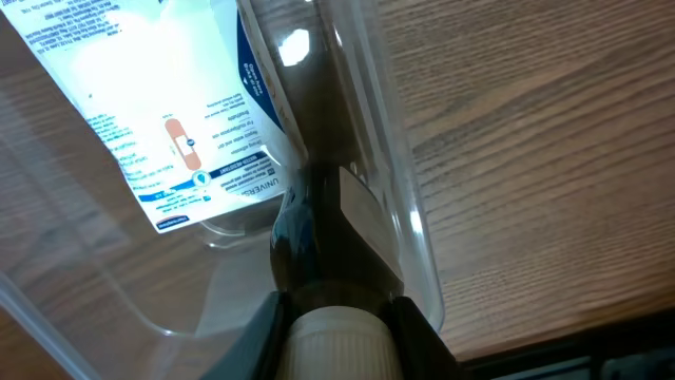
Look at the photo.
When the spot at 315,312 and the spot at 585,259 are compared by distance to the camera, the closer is the spot at 315,312.
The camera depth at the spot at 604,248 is 9 in.
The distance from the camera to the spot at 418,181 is 8 in.
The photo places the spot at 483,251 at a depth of 9 in.
